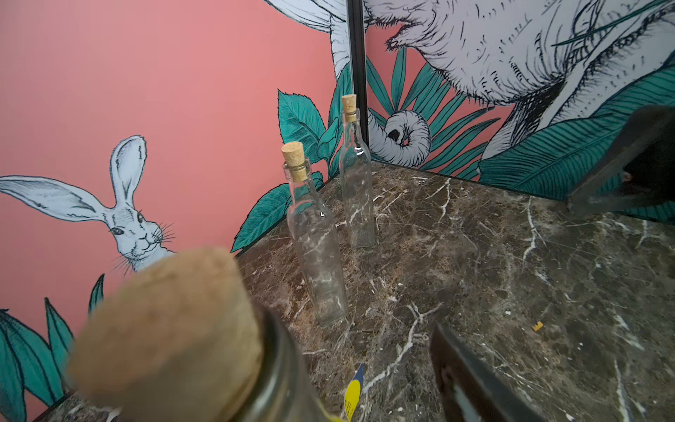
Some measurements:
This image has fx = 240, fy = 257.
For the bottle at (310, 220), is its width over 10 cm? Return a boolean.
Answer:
false
